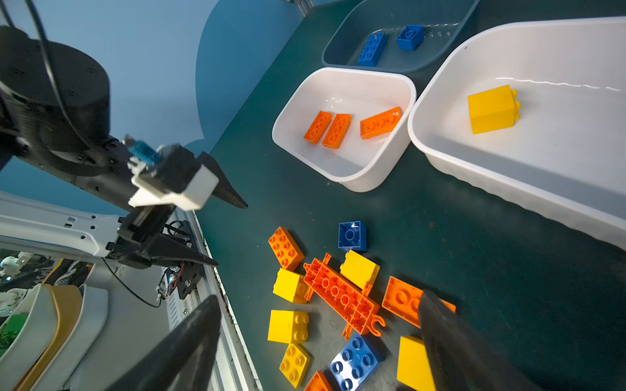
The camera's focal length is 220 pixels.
Sweeping across the image from its right edge, which of the small blue brick at (409, 38) or the small yellow square plastic brick at (288, 322) would the gripper draw level with first?
the small blue brick

If the arm swaps the places of the small blue brick at (409, 38) and the small yellow square plastic brick at (288, 322), which way does the small blue brick at (409, 38) travel in the image, right or left?
left

